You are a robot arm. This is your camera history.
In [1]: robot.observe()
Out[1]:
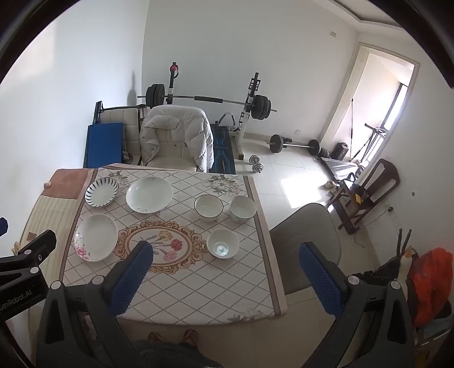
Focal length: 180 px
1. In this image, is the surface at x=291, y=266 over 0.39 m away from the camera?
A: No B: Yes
B
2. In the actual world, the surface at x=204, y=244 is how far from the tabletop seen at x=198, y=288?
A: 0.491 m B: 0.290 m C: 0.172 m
C
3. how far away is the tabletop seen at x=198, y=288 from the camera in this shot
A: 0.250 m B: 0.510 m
B
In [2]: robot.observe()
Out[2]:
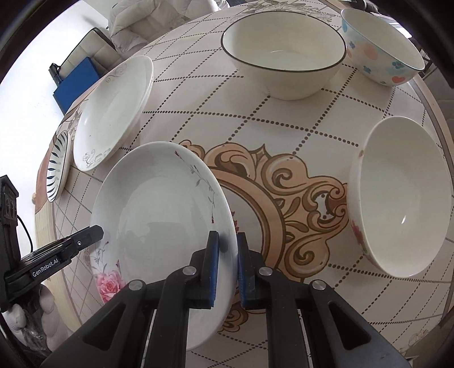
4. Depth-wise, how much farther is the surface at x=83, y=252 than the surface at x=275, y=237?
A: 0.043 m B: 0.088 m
B
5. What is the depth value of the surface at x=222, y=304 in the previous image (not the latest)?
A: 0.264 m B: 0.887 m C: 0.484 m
C
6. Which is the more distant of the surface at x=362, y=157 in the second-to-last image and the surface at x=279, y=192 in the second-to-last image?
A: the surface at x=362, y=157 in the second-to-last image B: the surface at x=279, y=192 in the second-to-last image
A
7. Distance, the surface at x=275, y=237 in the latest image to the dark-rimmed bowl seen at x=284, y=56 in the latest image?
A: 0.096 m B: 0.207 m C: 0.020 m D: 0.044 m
B
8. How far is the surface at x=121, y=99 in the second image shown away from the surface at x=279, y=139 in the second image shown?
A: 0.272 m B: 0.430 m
A
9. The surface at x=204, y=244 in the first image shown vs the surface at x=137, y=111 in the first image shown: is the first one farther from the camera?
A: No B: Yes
A
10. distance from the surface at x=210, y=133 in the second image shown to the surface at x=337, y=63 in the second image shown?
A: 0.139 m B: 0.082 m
A
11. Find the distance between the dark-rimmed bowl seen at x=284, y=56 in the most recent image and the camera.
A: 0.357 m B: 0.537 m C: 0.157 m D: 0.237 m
C
